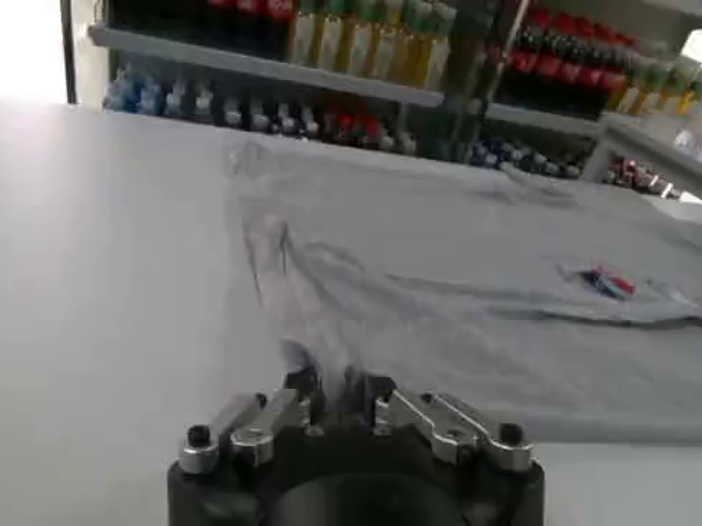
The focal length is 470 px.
the point at (46, 272) range from camera (mm) ... 245
the point at (554, 82) depth (from camera) (mm) ... 1390
direct distance the point at (554, 82)–the point at (46, 272) (mm) ... 1458
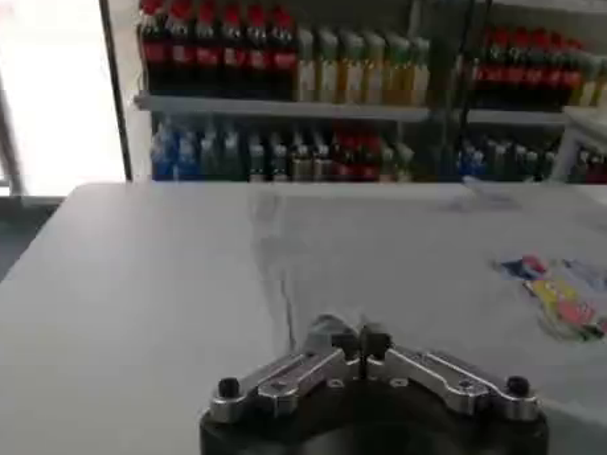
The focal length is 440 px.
the point at (582, 397) range from camera (mm) ... 322
the point at (299, 232) depth (from camera) (mm) ... 528
direct distance the point at (77, 290)–the point at (246, 25) (mm) ... 1052
